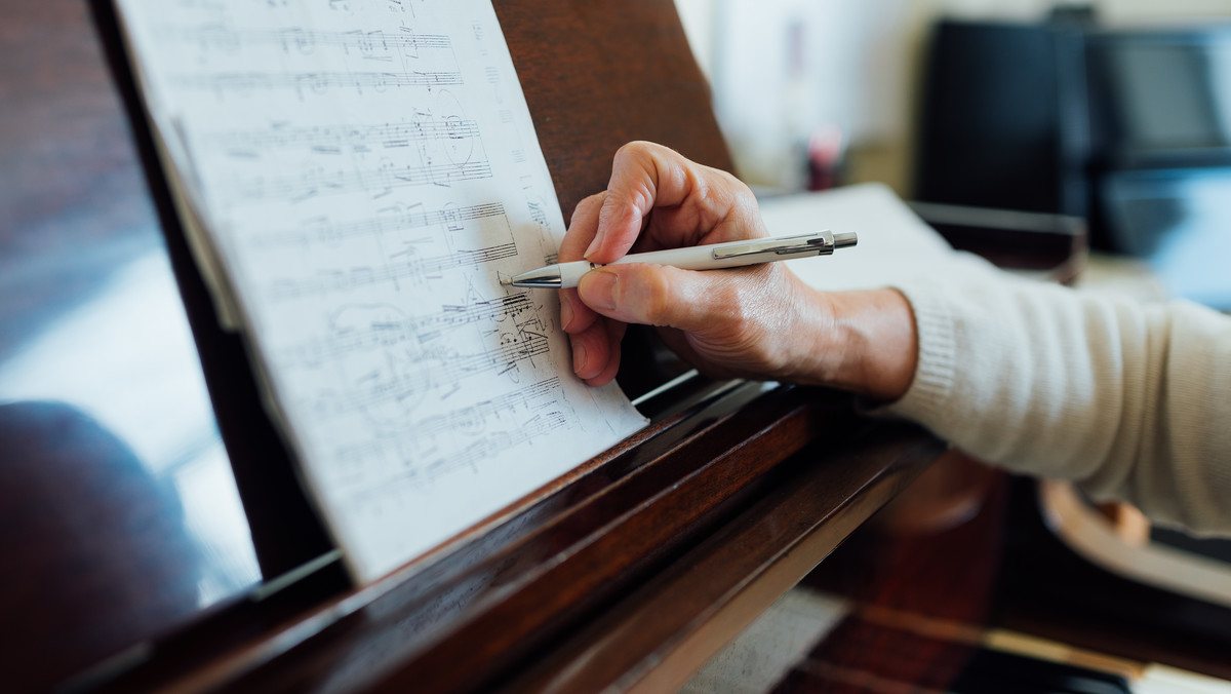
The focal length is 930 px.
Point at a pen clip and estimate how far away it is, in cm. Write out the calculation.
Pixel: (781, 246)
Edges: (713, 253), (832, 241)
Span in pixels = sqrt((832 - 713)^2 + (253 - 241)^2) = 120 px
Physical span: about 4.6 cm
Distance from the camera = focal length * physical span / span in pixels = 930 * 4.6 / 120 = 35.6 cm
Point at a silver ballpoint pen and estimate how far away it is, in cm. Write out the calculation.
Pixel: (696, 258)
Edges: (501, 280), (856, 238)
Span in pixels = sqrt((856 - 501)^2 + (280 - 238)^2) = 357 px
Physical span: about 13.6 cm
Distance from the camera = focal length * physical span / span in pixels = 930 * 13.6 / 357 = 35.4 cm
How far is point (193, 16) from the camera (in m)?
0.28
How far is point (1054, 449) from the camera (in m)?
0.47
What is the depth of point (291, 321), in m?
0.27
